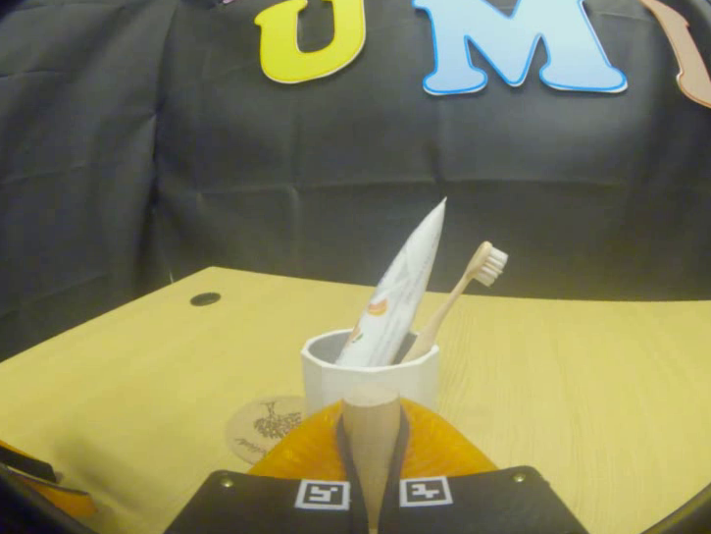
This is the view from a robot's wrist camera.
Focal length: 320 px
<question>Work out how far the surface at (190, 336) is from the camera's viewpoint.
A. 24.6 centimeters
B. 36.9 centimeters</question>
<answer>B</answer>
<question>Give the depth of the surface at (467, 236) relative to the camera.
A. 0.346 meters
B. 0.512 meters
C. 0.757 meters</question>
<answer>B</answer>
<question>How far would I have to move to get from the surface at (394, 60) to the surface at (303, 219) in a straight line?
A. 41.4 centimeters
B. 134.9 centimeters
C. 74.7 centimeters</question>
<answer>A</answer>
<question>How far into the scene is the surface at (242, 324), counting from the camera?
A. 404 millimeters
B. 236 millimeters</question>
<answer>A</answer>
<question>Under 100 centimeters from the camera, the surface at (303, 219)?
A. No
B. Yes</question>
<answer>B</answer>
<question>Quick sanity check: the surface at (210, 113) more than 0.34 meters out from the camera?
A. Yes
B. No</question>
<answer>A</answer>
